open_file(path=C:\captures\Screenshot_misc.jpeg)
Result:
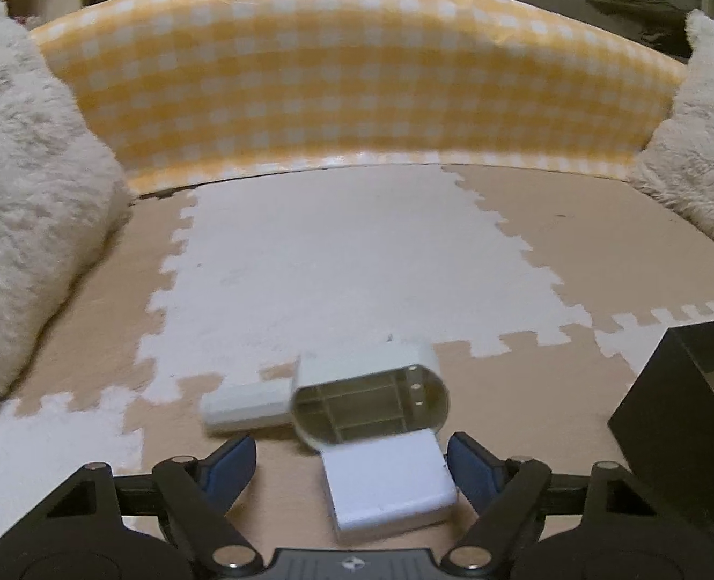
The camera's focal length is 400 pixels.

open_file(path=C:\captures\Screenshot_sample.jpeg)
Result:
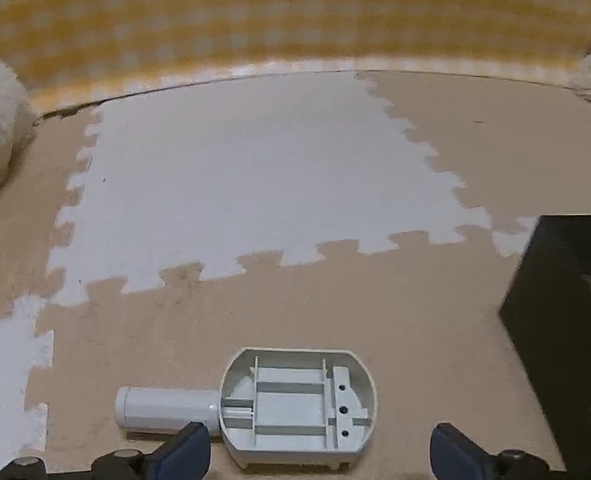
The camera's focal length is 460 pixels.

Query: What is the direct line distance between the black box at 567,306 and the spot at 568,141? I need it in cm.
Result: 32.7 cm
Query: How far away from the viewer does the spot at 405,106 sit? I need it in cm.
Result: 44.4 cm
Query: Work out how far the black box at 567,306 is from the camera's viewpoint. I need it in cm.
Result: 17.2 cm
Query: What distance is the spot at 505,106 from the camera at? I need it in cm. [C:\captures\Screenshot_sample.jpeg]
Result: 47.0 cm
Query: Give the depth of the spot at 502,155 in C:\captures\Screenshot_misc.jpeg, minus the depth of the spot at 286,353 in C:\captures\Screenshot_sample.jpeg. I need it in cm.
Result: 29.7 cm
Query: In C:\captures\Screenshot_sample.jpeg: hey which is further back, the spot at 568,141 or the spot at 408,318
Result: The spot at 568,141
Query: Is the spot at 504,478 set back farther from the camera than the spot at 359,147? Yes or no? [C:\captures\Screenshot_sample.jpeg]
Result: No
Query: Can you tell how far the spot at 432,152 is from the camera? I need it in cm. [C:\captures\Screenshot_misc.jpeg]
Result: 46.9 cm
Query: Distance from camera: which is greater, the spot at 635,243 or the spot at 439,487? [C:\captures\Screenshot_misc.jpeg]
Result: The spot at 635,243
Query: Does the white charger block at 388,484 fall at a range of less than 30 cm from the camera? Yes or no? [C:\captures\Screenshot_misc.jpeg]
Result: Yes
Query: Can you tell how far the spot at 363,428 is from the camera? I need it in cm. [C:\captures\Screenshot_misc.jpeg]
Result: 15.3 cm
